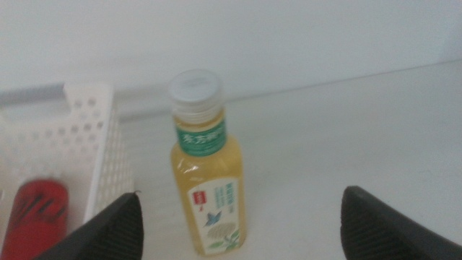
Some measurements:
Relative move from jaws to the red can (inches)? Left: 7.5 inches, down: 5.2 inches, forward: 6.3 inches.
Q: how far are the fingertips from the bottle at pixel 206,158 (inches)? 5.8 inches.
